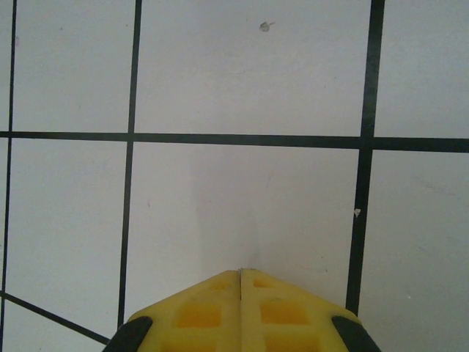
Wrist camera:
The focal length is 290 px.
Centering the claw on the tile located at [217, 75] means moving it 0.9 centimeters left and 5.8 centimeters up.
